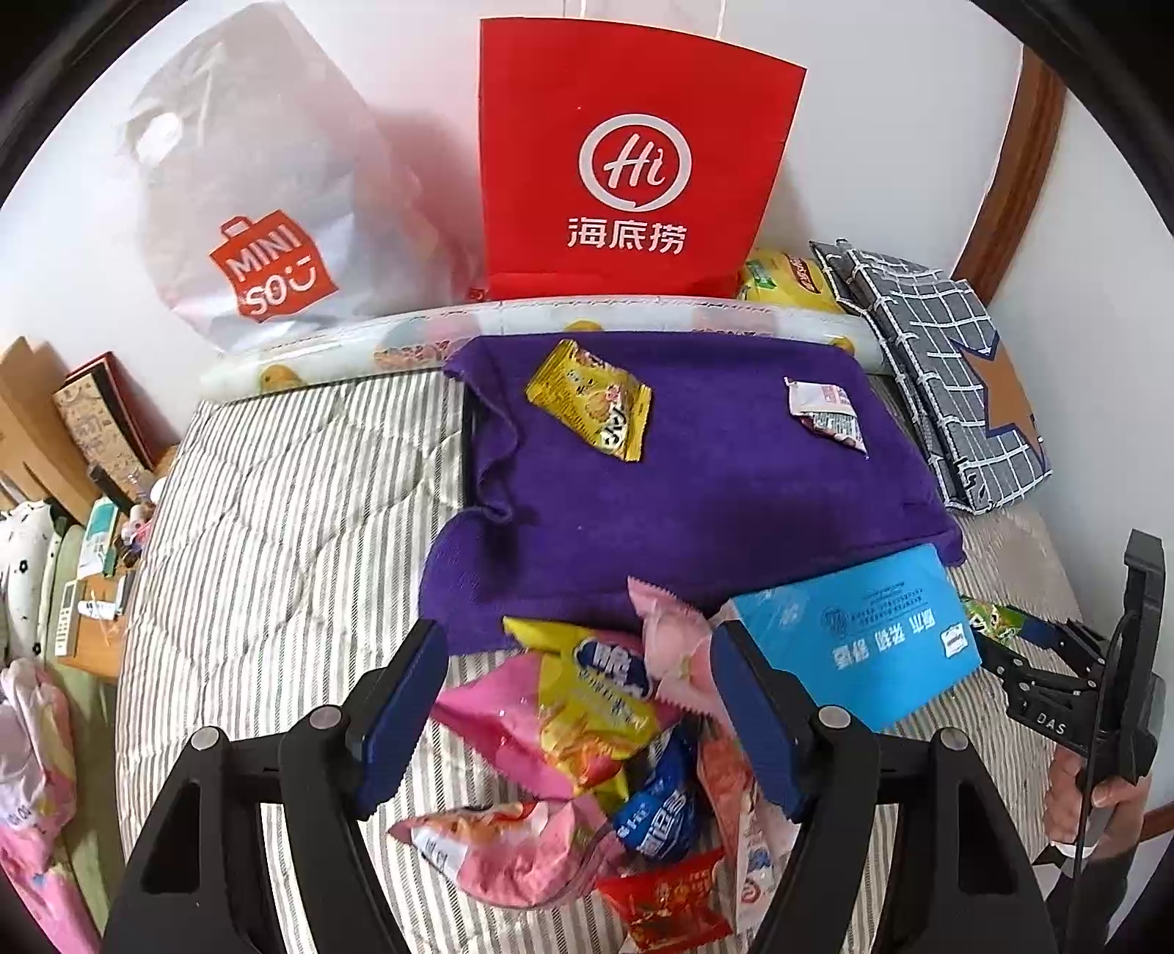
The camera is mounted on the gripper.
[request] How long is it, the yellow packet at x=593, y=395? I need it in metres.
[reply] 0.082
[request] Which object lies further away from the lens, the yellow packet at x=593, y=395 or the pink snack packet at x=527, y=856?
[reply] yellow packet
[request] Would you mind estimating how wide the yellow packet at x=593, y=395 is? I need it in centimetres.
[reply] 5.1
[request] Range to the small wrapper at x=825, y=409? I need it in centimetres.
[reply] 31.6
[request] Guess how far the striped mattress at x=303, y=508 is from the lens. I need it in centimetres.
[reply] 26.4
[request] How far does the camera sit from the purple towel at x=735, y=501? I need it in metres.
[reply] 0.285
